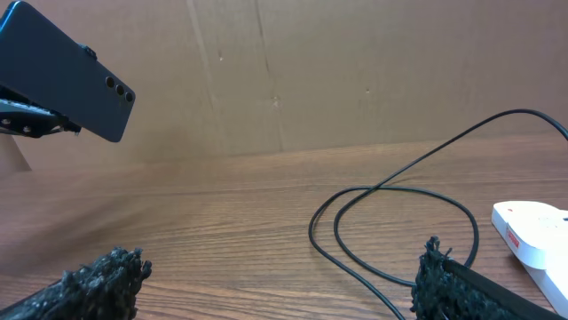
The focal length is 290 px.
### How much more forward travel do the fingers need to be level with the white adapter?
[A] 46cm
[B] 16cm
[C] 80cm
[D] 27cm
[B]

### Is the separation between the phone and the tool tip below 40cm?
[A] Yes
[B] No
[A]

### Find the left/right offset of the white adapter relative to the tips of the gripper.
[A] right by 24cm
[B] left by 24cm
[A]

